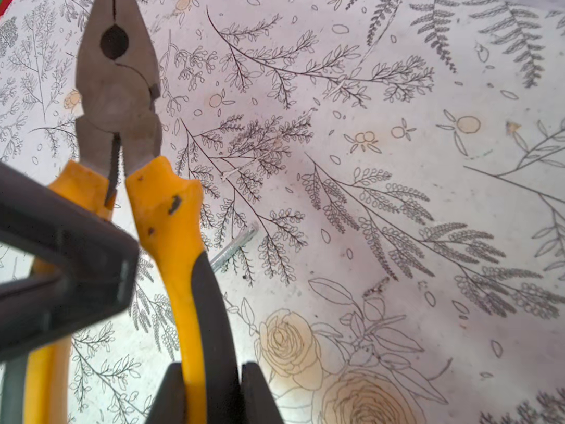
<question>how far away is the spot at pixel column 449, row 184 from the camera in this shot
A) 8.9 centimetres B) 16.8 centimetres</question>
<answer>B) 16.8 centimetres</answer>
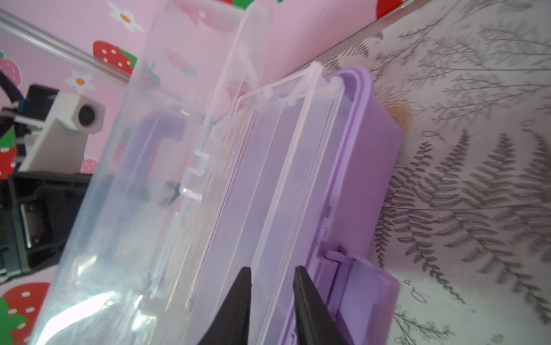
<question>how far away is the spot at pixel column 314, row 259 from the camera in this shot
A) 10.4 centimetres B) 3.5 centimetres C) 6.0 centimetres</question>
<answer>A) 10.4 centimetres</answer>
